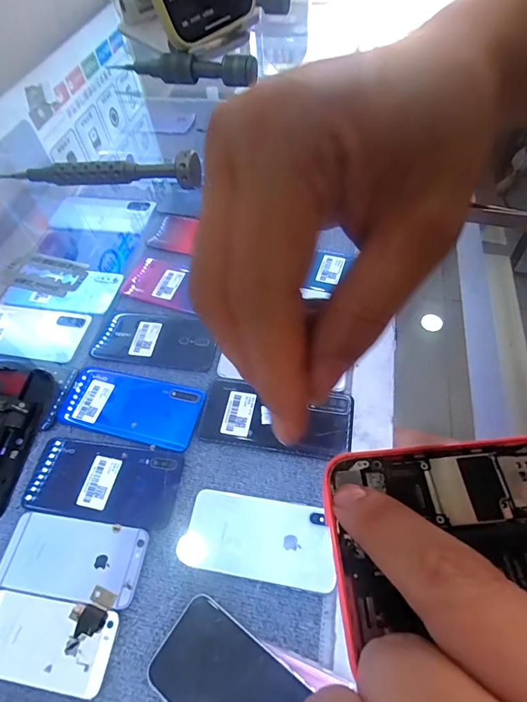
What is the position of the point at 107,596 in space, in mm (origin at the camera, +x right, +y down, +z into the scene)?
(-139, 218, 342)

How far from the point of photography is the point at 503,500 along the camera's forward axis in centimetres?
11.1

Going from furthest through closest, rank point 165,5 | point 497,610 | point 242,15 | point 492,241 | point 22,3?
1. point 22,3
2. point 242,15
3. point 165,5
4. point 492,241
5. point 497,610

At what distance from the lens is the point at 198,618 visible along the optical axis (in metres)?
0.320

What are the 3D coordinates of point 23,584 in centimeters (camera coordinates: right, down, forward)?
(-22.0, 21.4, 35.2)

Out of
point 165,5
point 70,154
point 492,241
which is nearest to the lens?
point 492,241

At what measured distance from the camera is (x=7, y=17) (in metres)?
1.471

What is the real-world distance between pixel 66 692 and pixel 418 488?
36.5cm

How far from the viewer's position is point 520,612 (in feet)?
0.210

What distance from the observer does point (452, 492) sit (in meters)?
0.113

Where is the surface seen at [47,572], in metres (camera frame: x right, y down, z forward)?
(-0.200, 0.205, 0.357)

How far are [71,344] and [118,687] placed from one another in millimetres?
358

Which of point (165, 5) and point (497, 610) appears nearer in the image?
point (497, 610)

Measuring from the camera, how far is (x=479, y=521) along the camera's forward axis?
0.108 metres

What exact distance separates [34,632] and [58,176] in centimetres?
36.9

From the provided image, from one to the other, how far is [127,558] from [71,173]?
1.072 feet

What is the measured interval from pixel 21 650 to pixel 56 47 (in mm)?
2004

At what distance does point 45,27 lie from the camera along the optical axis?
1490 millimetres

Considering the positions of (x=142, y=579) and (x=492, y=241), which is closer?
(x=492, y=241)

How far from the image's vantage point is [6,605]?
34.3cm

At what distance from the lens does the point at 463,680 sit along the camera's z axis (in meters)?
0.061

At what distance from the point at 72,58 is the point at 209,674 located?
209.1 centimetres
